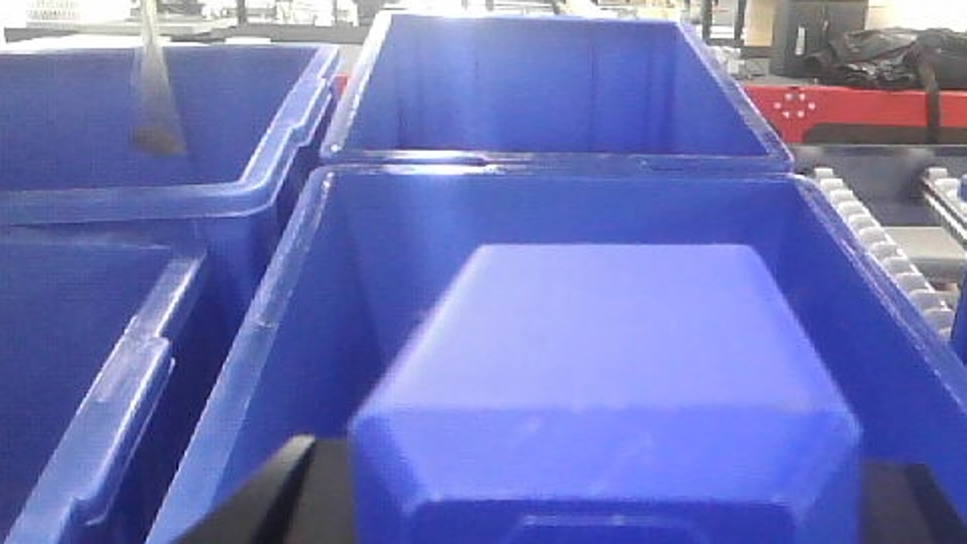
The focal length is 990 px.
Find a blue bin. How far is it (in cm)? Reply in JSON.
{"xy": [592, 95], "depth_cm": 110.4}
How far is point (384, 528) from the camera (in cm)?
8.0
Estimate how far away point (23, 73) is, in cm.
83.6
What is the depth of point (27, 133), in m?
0.849
